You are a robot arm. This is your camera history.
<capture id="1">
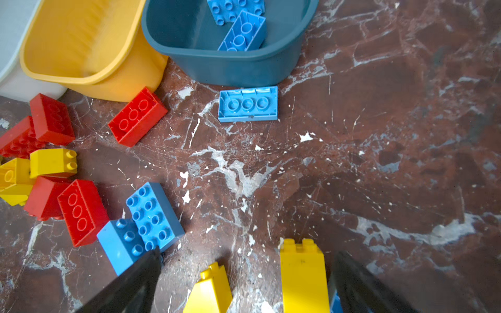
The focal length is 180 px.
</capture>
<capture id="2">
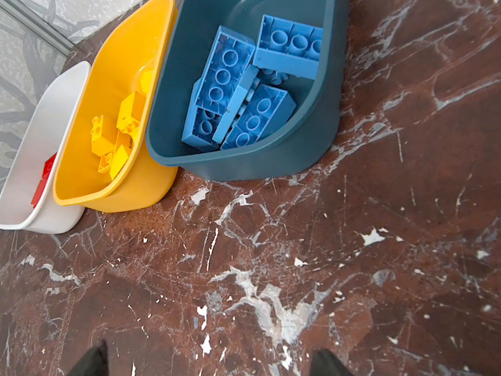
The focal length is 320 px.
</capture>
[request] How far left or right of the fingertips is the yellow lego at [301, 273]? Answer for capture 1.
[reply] 44 mm to the right
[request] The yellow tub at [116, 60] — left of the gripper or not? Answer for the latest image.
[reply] Yes
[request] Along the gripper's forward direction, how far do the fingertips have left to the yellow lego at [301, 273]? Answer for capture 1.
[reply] Approx. 18 mm
